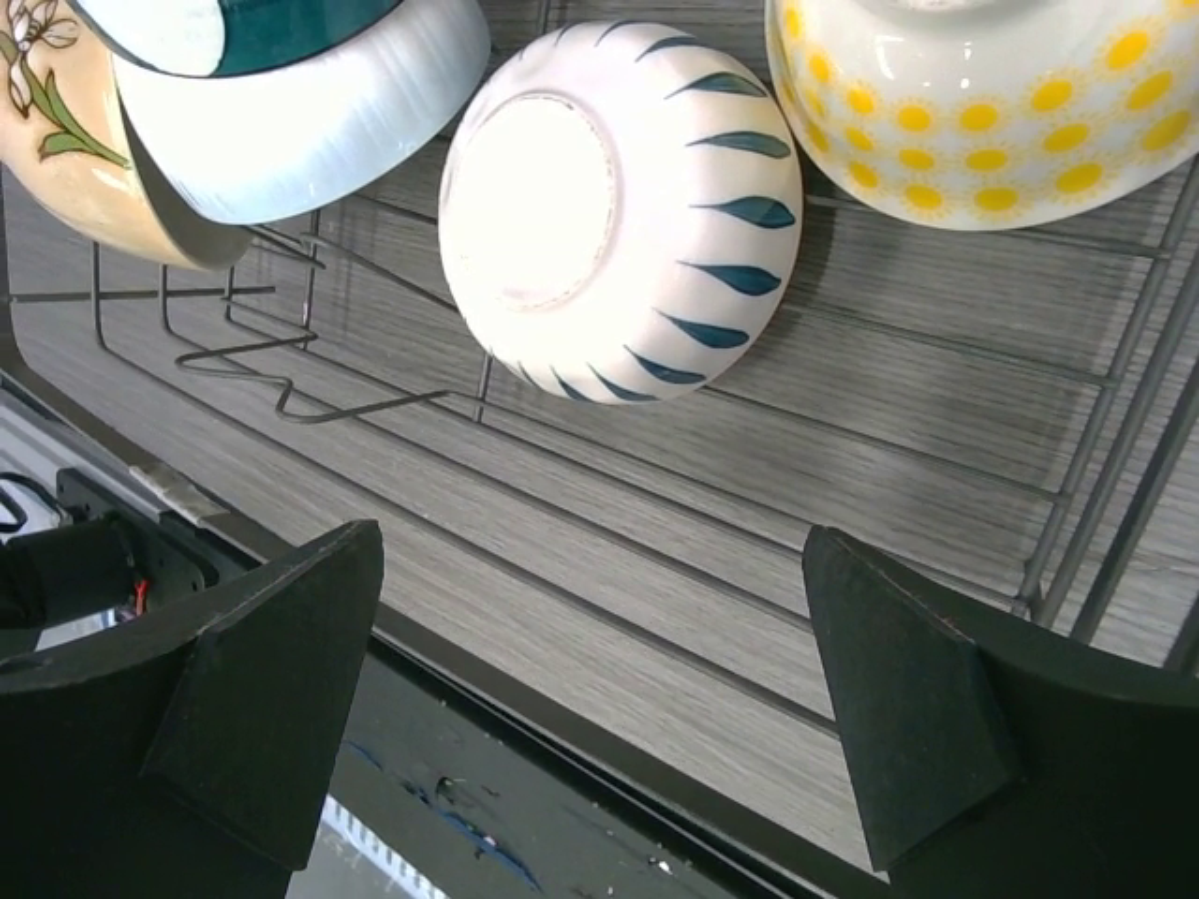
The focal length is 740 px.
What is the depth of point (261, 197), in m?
0.213
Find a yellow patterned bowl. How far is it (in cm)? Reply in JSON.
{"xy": [960, 113], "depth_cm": 14.0}
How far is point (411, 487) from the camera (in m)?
0.344
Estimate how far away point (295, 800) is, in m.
0.108
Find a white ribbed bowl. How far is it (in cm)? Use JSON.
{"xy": [622, 188], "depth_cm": 17.5}
